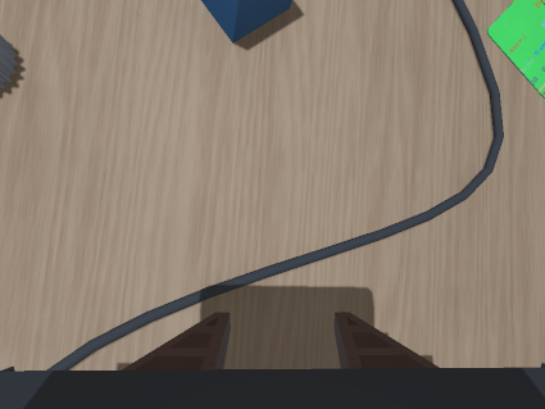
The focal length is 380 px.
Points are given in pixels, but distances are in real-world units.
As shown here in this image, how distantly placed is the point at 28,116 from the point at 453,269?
0.696 feet

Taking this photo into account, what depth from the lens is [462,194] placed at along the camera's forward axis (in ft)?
0.640

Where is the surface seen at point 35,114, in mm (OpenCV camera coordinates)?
(-101, -38, 170)

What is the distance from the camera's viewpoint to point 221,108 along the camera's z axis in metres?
0.184

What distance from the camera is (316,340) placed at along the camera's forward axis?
179mm

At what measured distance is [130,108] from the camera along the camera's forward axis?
0.177 m

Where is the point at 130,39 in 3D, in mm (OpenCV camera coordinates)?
(-65, -76, 181)

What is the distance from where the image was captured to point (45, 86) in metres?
0.172

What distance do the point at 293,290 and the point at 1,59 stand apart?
0.154 m

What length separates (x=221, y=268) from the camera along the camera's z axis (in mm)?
175

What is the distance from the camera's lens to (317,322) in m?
0.180

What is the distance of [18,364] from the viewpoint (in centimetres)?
15.8

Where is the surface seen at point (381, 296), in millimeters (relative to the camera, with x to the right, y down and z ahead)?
(54, 46, 186)

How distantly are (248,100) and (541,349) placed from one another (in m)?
0.203

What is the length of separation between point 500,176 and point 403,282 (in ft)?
0.273

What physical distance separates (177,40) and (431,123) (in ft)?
0.443

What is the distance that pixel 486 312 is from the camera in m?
0.195
